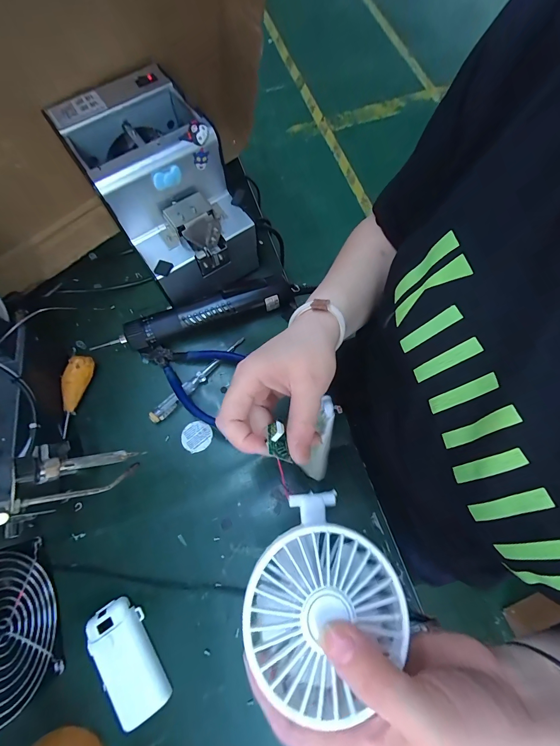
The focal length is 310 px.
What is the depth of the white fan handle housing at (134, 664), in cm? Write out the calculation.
Edges: (104, 606), (150, 718)
Actual size parallel to the image plane: about 11.0 cm
Size in the image = sqrt((150 - 104)^2 + (718 - 606)^2) = 121 px
Distance from the camera = focal length * actual size / size in the image = 310 * 11.0 / 121 = 28.2 cm
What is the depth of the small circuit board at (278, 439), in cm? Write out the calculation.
Edges: (276, 421), (286, 462)
Actual size parallel to the image plane: about 3.2 cm
Size in the image = sqrt((286 - 276)^2 + (462 - 421)^2) = 42 px
Distance from the camera = focal length * actual size / size in the image = 310 * 3.2 / 42 = 23.6 cm
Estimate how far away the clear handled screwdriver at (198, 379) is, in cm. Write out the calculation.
Edges: (148, 359), (243, 358)
Actual size parallel to the image plane: about 11.0 cm
Size in the image = sqrt((243 - 148)^2 + (359 - 358)^2) = 95 px
Distance from the camera = focal length * actual size / size in the image = 310 * 11.0 / 95 = 35.9 cm
